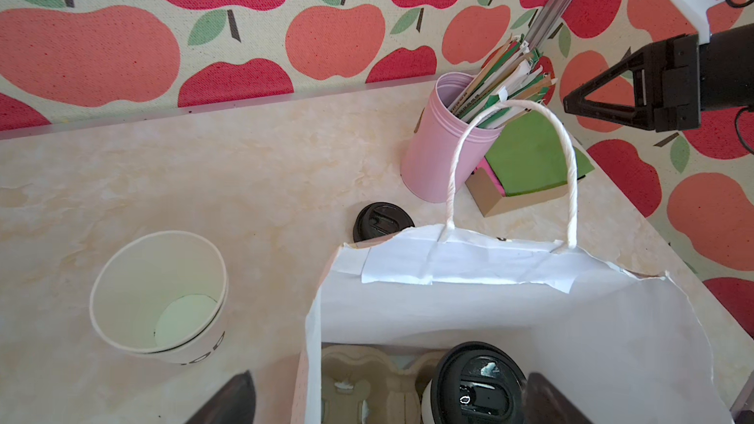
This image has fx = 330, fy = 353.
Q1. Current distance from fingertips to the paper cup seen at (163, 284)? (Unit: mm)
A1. 304 millimetres, roughly.

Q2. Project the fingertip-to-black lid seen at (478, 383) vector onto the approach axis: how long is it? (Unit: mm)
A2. 112 millimetres from the fingertips.

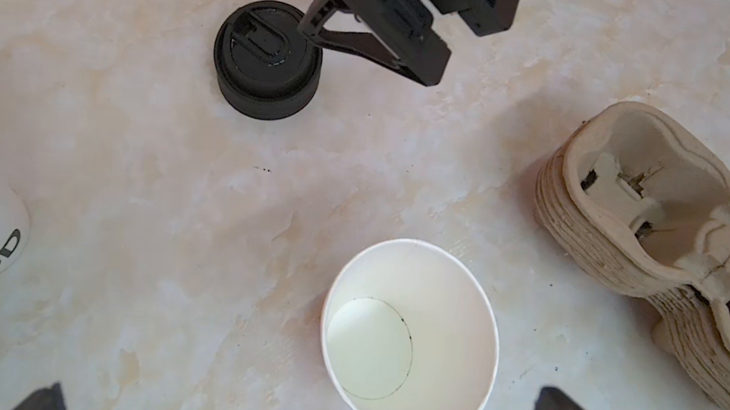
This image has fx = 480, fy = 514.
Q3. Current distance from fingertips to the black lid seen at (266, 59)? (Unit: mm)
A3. 316 millimetres, roughly.

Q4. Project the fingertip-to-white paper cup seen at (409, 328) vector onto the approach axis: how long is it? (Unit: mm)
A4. 181 millimetres from the fingertips.

